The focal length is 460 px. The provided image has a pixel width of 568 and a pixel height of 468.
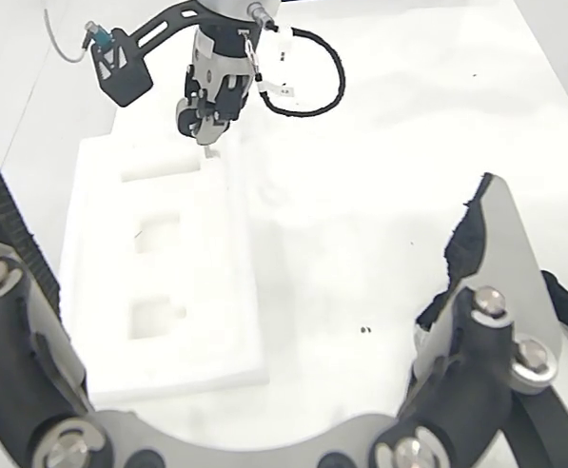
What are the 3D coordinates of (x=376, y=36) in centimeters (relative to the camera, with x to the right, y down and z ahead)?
(13.8, -28.9, 64.6)

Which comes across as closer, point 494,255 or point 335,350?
point 494,255

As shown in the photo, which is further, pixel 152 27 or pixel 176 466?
pixel 152 27

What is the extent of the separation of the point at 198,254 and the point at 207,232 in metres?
0.026

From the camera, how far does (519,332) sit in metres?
0.094

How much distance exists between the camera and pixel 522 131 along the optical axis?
0.549m

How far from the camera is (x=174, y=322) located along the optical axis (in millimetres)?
439

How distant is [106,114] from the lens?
4.666 ft

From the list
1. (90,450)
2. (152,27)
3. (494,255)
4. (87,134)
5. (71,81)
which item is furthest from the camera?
(71,81)

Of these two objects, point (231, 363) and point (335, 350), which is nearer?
point (231, 363)

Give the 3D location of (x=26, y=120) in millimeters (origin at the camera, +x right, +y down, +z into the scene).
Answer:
(-874, -375, 1430)

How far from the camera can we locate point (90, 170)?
52.2 cm

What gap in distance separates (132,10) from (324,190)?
61.30 inches

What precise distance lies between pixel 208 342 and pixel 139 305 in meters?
0.084

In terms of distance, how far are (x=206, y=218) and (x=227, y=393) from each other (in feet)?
0.559

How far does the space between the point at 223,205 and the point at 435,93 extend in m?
0.319

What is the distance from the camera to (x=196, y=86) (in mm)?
416

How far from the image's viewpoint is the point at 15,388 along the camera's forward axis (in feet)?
0.235

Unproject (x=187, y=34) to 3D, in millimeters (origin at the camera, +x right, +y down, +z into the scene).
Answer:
(-154, -319, 687)

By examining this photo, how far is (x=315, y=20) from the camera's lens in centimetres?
67.4

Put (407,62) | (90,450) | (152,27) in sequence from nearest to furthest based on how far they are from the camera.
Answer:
(90,450), (152,27), (407,62)

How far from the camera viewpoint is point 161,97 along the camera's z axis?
62.3 centimetres

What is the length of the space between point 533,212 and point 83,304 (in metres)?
0.471
